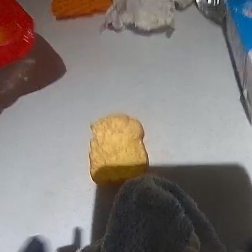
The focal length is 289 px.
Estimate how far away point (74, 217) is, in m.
0.174
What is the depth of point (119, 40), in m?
0.255
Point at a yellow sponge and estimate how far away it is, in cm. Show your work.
Pixel: (117, 147)
Edge pixels: (88, 150), (145, 146)
Apparent size = sqrt((145 - 88)^2 + (150 - 146)^2) = 57 px
True size: about 3.8 cm
Depth = focal length * true size / apparent size = 289 * 3.8 / 57 = 19.3 cm
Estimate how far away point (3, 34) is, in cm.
17.7
